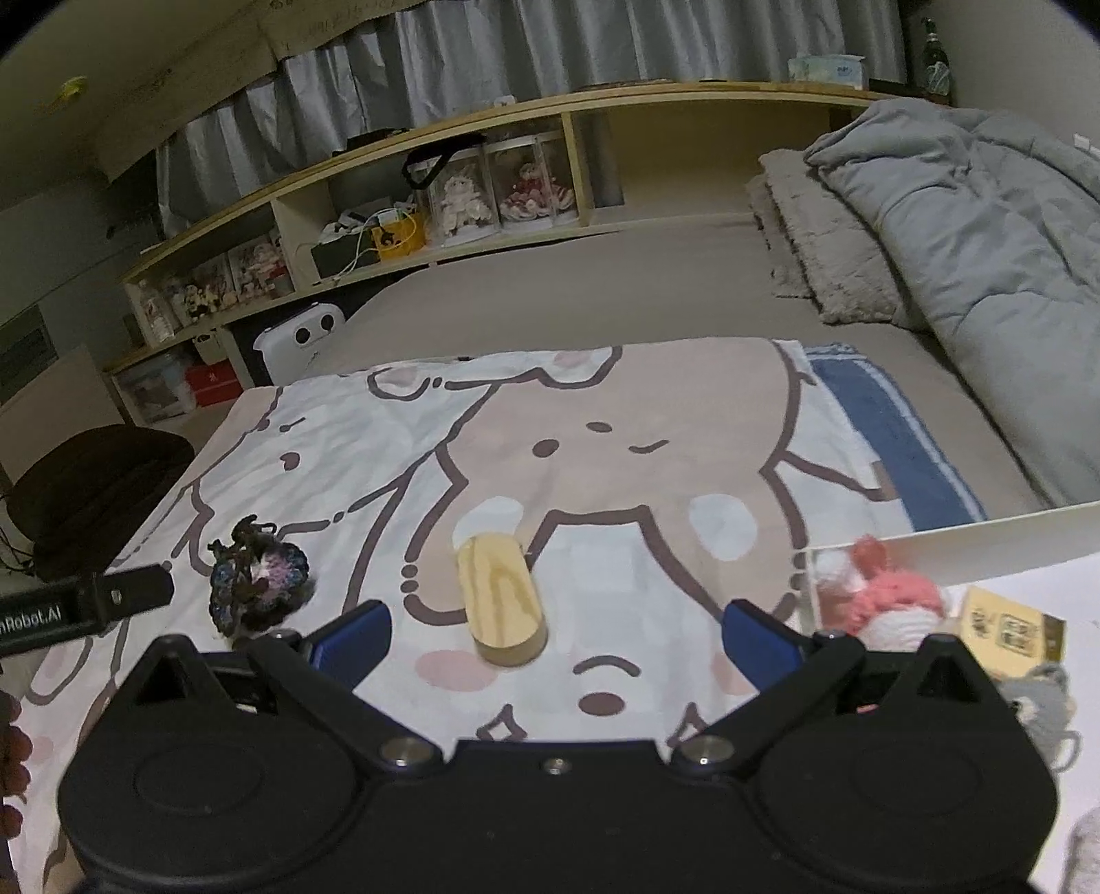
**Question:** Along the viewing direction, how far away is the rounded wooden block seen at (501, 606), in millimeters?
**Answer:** Looks like 290 mm.

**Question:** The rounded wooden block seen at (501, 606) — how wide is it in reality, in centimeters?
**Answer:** 4.4 cm or so.

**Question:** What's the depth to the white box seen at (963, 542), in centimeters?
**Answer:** It's about 22.5 cm away.

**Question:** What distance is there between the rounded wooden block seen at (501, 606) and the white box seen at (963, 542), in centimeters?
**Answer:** Somewhere around 27.5 cm.

